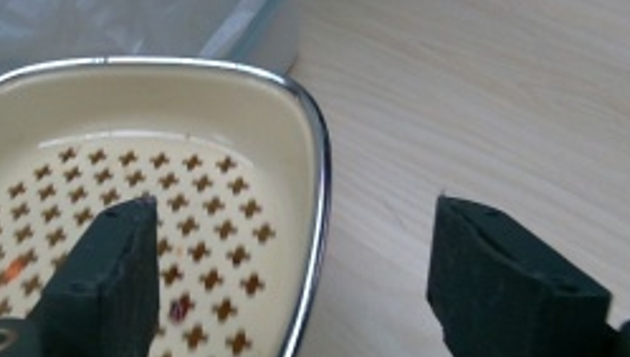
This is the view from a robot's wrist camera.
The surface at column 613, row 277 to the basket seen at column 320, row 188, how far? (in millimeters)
About 191 mm, straight-line.
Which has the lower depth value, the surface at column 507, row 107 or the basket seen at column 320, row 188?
The basket seen at column 320, row 188 is nearer.
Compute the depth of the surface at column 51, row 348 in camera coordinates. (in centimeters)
Depth: 6.8 cm.
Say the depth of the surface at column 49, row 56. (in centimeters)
Depth: 24.7 cm.
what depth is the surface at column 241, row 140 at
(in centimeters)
It's roughly 19.0 cm from the lens.
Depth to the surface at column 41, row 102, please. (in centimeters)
The surface at column 41, row 102 sits about 18.9 cm away.
